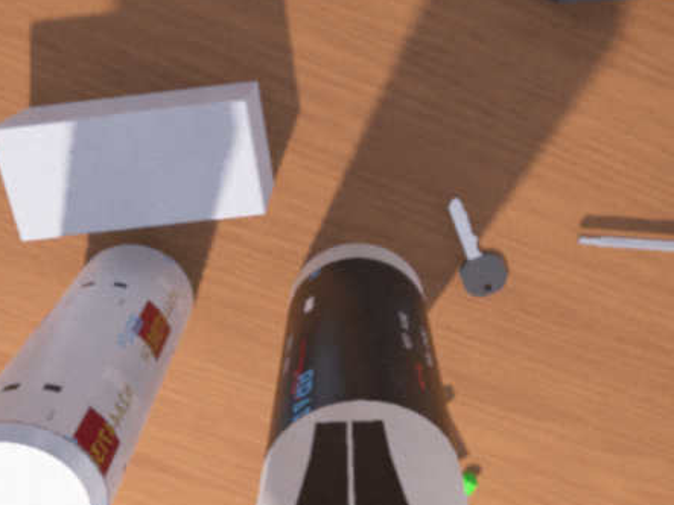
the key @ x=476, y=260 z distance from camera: 326 millimetres
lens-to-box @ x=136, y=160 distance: 273 millimetres
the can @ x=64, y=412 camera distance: 219 millimetres
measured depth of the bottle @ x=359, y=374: 232 millimetres
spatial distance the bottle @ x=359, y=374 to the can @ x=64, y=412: 91 millimetres
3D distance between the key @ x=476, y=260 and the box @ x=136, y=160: 158 millimetres
